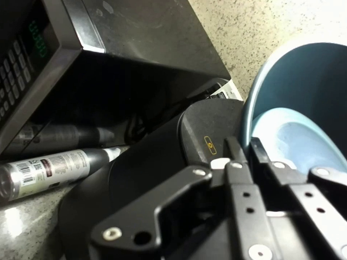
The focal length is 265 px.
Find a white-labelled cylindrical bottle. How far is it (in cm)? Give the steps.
Location: (57, 171)
Edge pixels: (56, 154), (65, 183)
Apparent span = sqrt((65 - 56)**2 + (183 - 154)**2) = 30 px
Physical span ~ 5.0 cm
Distance = focal length * physical span / apparent span = 265 * 5.0 / 30 = 44.2 cm
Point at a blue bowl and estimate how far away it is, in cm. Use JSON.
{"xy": [346, 97], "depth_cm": 23.5}
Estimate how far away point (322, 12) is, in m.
0.45
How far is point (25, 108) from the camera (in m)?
0.31
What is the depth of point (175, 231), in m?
0.11
